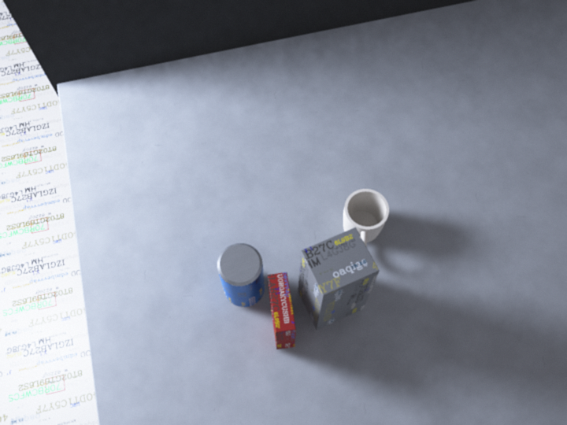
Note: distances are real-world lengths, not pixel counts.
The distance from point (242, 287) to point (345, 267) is 16.4 centimeters.
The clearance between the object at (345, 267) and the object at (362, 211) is 2.3 centimeters.
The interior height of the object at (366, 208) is 6.9 centimeters.
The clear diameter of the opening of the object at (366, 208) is 6.2 centimeters.
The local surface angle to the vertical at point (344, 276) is 90°.
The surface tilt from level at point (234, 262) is 0°.
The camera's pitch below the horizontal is 66°.
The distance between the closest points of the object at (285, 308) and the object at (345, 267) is 1.9 centimeters.
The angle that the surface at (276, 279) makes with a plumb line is 90°.
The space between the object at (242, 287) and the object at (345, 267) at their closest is 5.4 centimeters.
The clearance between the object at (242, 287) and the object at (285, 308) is 1.0 centimeters.
